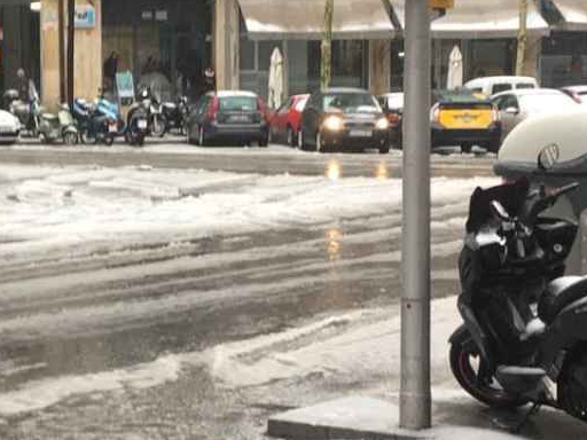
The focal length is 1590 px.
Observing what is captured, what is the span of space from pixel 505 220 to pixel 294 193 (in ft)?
51.9

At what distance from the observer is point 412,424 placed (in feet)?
26.3

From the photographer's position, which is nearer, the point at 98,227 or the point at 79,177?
the point at 98,227

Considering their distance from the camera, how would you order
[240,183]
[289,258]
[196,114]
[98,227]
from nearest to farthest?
[289,258] → [98,227] → [240,183] → [196,114]

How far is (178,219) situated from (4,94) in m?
35.9

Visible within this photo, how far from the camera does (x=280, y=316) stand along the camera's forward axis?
1232 cm

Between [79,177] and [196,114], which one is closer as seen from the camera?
[79,177]

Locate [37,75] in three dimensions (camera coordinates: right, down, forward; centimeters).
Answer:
(-883, -504, 5471)

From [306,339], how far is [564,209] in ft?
6.60

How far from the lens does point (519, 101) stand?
35.0 meters

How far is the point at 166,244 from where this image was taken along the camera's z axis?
57.4ft

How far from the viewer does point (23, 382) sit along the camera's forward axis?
31.0 feet

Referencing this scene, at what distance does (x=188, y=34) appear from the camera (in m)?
54.0

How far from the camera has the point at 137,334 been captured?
448 inches

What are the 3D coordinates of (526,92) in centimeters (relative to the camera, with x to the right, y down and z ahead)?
(496, -277, 3579)

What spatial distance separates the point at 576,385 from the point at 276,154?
28.4m

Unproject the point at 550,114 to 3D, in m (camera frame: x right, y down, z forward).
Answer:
(1.67, -0.70, 10.91)

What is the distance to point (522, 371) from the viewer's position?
315 inches

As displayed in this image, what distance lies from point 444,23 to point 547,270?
4444 cm

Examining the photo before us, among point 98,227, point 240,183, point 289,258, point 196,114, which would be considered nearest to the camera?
point 289,258

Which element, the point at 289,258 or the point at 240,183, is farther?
the point at 240,183

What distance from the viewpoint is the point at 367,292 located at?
13.6m

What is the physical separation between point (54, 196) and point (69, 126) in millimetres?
18389
